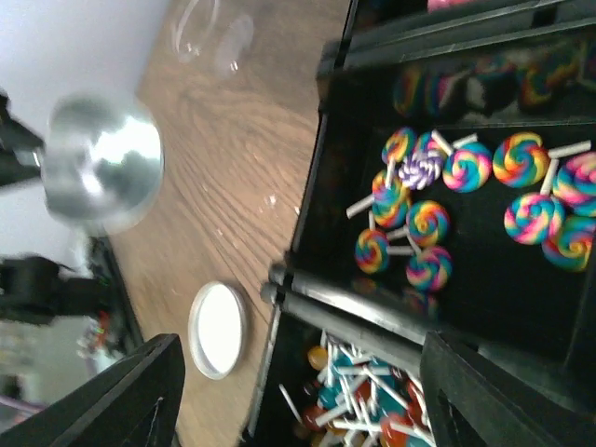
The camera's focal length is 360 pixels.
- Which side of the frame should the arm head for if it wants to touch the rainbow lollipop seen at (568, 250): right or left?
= right
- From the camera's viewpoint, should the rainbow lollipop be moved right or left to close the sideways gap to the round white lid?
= left
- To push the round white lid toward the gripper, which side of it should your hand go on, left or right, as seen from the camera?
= left
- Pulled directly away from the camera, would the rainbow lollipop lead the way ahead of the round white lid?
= no
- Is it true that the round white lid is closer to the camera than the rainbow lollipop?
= no
